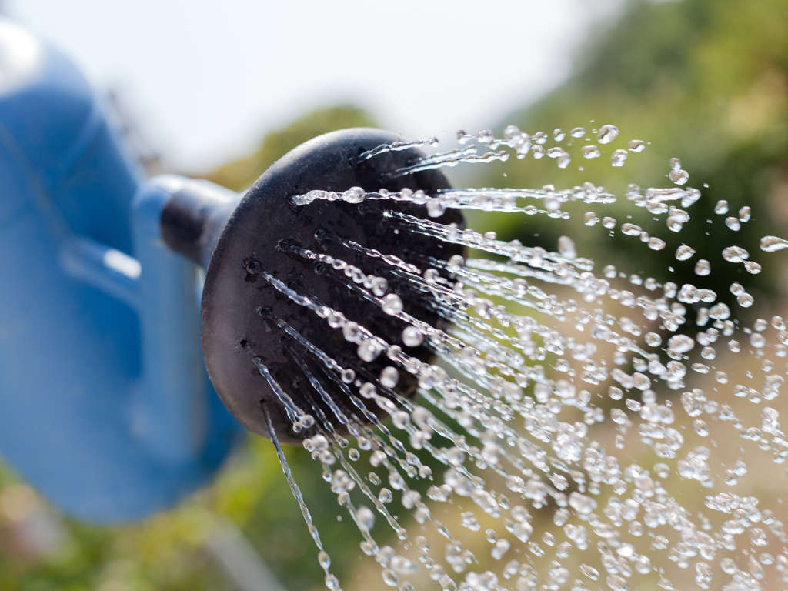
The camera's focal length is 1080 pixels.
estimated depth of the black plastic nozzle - 0.291 m
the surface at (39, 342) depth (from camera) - 0.372 m
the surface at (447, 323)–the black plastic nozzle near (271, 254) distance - 0.055 m
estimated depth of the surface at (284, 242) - 0.292 m
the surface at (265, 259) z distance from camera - 0.291 m
